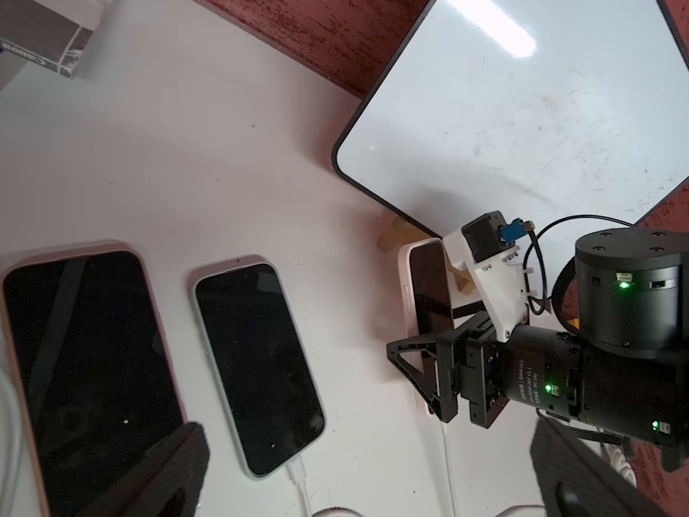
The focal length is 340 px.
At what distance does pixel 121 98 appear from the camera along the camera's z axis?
29.9 cm

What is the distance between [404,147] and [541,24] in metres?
0.157

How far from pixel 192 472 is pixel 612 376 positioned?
9.69 inches

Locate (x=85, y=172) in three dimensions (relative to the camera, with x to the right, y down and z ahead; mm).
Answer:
(-191, -61, 266)

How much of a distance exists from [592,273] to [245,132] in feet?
1.093

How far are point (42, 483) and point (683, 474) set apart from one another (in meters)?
0.840

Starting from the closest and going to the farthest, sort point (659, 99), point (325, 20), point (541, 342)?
point (541, 342) → point (659, 99) → point (325, 20)

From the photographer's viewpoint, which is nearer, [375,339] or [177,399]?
[177,399]

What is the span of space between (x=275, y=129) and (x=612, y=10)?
347mm

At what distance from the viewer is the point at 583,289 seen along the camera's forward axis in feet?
0.685

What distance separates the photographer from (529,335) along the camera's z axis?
0.258 meters

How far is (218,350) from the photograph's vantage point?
0.271 metres

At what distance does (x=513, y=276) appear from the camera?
270 mm

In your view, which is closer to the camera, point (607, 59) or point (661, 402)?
point (661, 402)

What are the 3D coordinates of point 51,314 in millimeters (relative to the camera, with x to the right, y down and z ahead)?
(-177, 31, 222)

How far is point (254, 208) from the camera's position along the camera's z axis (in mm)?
338

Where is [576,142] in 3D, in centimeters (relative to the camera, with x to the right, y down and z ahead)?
(26.2, -12.2, 35.7)

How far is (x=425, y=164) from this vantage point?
0.351 m

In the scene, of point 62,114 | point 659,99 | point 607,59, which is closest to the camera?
point 62,114

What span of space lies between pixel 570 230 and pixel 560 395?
283 millimetres

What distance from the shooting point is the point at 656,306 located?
0.590 ft

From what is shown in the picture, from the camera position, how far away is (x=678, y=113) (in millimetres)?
351
